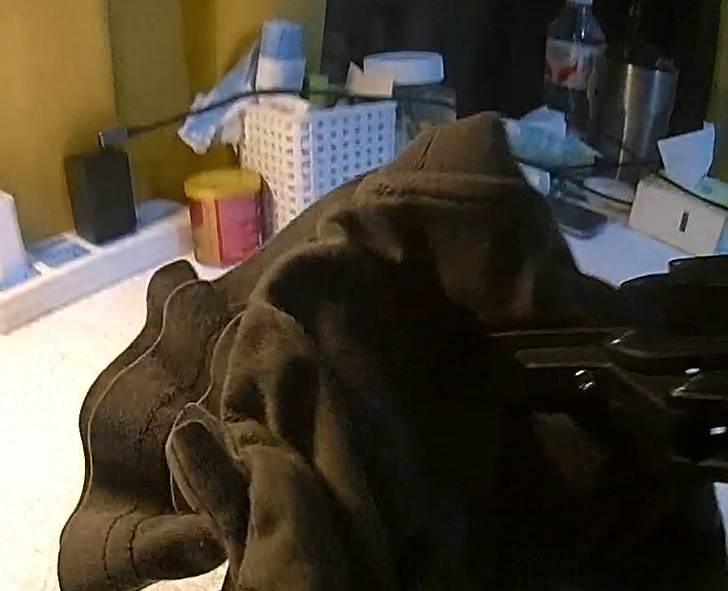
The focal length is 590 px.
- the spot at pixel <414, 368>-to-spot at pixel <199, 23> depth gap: 0.31 m
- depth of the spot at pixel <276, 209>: 0.44 m
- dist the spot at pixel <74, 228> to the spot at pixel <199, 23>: 0.20 m
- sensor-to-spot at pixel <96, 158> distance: 0.39 m
